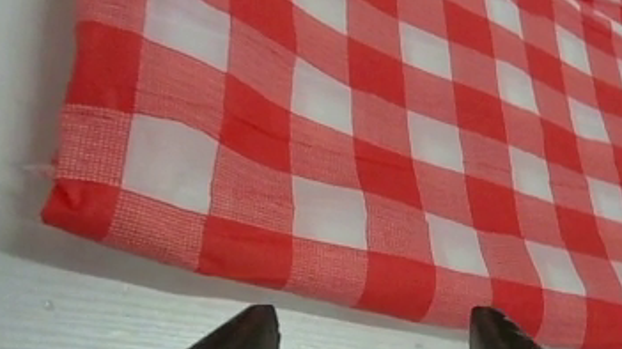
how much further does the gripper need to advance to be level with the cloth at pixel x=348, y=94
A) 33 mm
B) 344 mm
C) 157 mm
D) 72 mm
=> C
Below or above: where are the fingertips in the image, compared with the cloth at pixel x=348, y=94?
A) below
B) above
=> A
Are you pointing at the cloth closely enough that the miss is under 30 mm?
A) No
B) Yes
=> A
